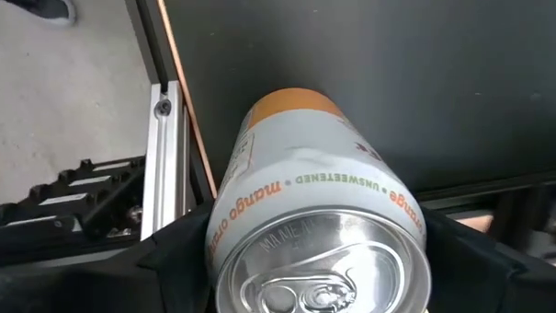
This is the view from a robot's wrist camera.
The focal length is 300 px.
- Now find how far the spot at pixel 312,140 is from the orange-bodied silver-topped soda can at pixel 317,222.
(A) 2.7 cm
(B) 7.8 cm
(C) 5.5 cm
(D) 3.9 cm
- A
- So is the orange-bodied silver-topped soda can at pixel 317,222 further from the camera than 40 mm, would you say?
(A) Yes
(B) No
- A
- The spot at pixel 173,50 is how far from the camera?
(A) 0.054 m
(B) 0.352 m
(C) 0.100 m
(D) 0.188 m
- D
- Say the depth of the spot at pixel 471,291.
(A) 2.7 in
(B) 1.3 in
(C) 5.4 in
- A
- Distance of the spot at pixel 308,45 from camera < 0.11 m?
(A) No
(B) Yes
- A
